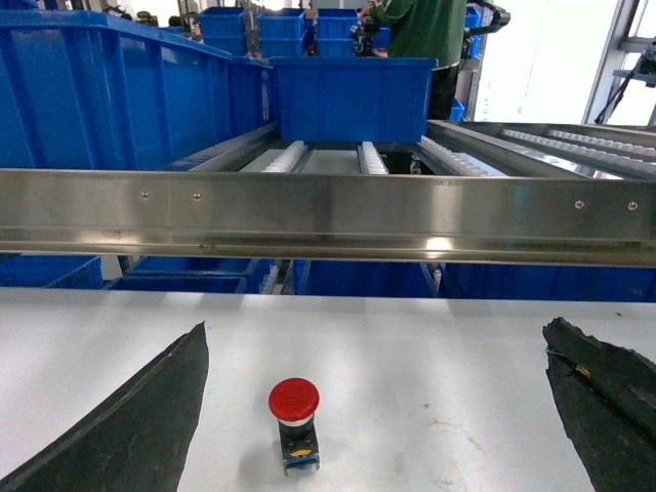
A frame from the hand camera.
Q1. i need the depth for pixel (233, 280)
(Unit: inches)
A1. 43.0 in

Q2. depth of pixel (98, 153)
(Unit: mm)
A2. 442 mm

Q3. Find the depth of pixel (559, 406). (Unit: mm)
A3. 97 mm

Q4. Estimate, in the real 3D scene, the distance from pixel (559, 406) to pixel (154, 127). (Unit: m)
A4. 0.541 m

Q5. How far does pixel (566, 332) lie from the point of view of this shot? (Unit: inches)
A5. 3.6 in

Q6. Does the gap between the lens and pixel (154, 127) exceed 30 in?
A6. Nope

